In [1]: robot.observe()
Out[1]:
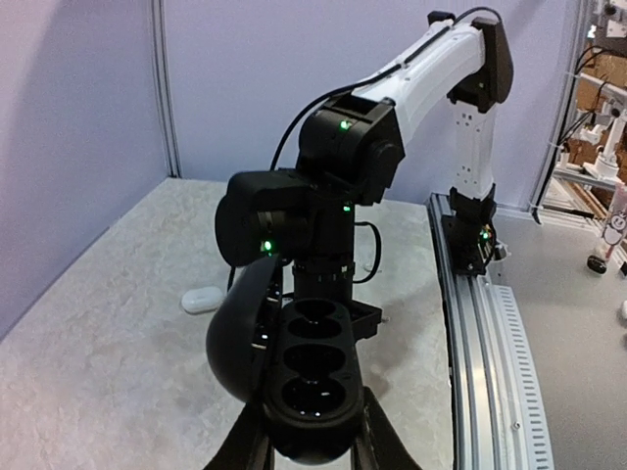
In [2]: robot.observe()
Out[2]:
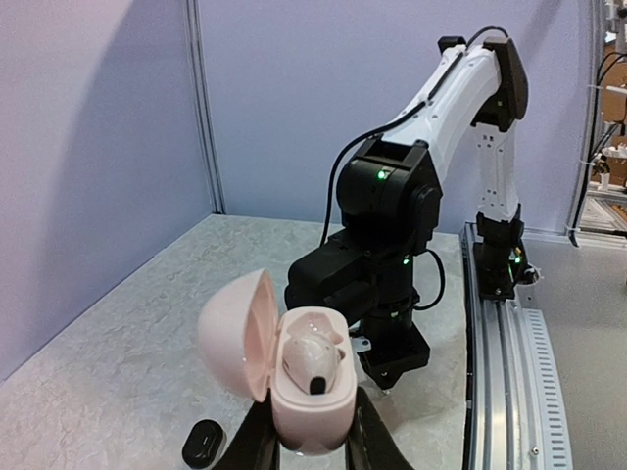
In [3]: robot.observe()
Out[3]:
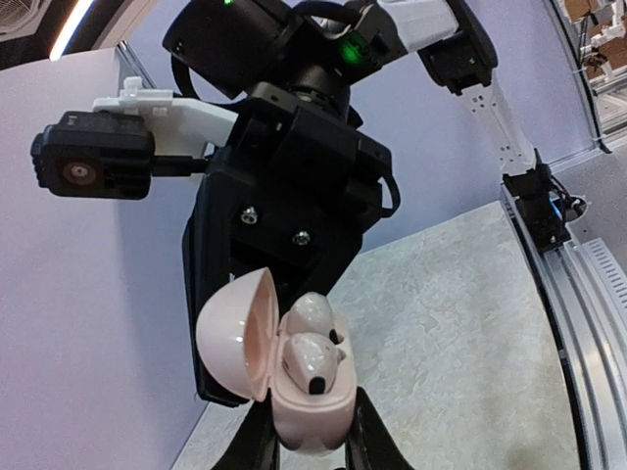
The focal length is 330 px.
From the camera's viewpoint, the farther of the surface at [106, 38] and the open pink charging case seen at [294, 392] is the surface at [106, 38].
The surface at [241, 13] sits 0.15m from the camera.
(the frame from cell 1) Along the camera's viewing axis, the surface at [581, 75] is 0.55m out.
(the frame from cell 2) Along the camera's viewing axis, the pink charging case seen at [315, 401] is 0.06m out.
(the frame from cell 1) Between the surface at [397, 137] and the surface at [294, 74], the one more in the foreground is the surface at [397, 137].
